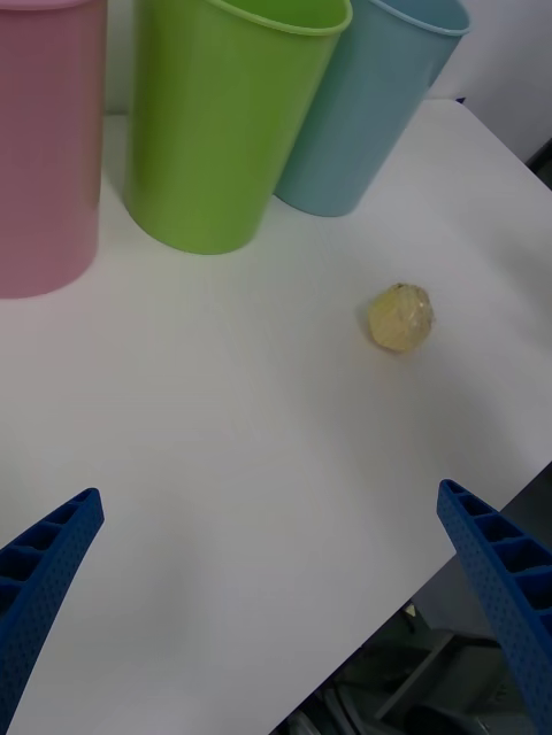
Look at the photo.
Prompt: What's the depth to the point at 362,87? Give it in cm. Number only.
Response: 43.8

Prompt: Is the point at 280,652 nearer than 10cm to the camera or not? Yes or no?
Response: No

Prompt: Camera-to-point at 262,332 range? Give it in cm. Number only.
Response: 42.2

